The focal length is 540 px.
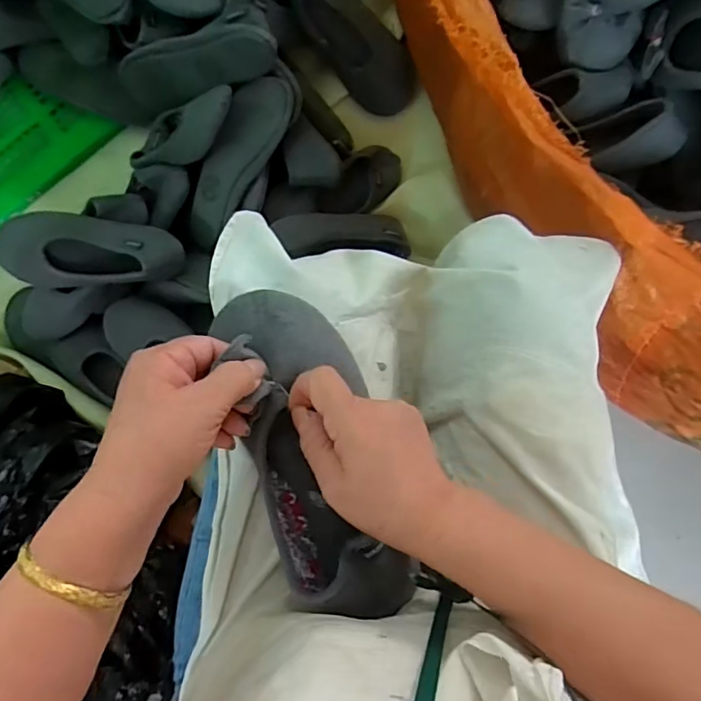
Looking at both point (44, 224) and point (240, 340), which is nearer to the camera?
point (240, 340)

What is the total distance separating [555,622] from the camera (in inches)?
11.86

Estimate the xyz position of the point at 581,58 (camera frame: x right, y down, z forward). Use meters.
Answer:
(0.278, -0.352, 0.647)

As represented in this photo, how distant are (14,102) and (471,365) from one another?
2.826 ft

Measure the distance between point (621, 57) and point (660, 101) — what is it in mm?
73

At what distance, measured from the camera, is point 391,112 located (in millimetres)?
847

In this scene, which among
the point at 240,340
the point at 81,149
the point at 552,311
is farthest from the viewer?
the point at 81,149

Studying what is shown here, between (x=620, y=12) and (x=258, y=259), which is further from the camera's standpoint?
(x=620, y=12)

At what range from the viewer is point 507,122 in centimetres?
58.7

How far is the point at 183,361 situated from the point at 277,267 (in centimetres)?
12.0

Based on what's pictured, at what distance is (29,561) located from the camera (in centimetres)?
27.1

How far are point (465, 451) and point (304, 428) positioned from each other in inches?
5.58

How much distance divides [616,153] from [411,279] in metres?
0.339

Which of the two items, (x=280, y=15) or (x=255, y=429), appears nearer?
(x=255, y=429)

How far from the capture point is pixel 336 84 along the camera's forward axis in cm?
84.8

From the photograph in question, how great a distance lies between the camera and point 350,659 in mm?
285

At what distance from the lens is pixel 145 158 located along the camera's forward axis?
751 mm

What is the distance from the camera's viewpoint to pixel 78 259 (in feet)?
2.296

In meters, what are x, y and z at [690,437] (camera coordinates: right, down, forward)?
(0.388, 0.100, 0.612)

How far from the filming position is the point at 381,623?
0.324 meters

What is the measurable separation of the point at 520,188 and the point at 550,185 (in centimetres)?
5.1

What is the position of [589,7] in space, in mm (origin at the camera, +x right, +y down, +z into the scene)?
(278, -399, 625)

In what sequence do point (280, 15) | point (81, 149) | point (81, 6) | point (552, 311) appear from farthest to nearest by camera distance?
point (81, 149) > point (280, 15) > point (81, 6) > point (552, 311)
